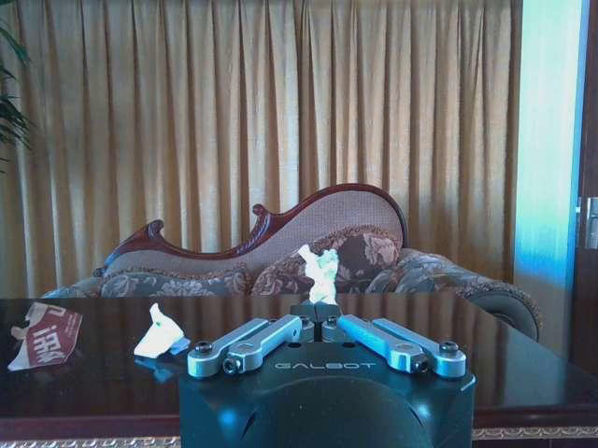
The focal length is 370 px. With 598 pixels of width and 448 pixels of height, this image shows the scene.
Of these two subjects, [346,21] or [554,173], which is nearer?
[554,173]

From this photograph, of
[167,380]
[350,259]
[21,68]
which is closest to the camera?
[167,380]

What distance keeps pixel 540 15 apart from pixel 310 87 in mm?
1347

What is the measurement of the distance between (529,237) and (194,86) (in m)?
2.279

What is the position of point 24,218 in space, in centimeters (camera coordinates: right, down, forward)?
(-183.6, -5.3, 246.4)

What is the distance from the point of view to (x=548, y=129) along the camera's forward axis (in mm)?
1895

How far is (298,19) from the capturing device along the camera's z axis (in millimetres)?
2440

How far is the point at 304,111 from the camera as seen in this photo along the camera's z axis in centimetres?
249.4

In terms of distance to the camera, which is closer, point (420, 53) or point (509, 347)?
point (509, 347)

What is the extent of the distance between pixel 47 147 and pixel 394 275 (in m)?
2.397

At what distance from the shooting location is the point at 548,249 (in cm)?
191.6

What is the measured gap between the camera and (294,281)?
1.723m

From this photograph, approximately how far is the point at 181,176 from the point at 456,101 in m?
1.975

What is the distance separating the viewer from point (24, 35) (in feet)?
7.770

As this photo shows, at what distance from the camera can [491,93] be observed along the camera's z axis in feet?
8.364

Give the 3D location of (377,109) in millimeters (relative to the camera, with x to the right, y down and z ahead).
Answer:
(575, -812, 2527)

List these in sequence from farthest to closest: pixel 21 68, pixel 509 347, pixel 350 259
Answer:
pixel 21 68, pixel 350 259, pixel 509 347

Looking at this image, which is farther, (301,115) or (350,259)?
(301,115)

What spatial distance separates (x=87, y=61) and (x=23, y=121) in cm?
63.4

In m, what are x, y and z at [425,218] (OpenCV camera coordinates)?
(0.935, -0.056, 2.612)

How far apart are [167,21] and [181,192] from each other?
44.88 inches

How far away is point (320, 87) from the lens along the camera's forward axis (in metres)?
2.489

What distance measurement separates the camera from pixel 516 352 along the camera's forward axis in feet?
1.760
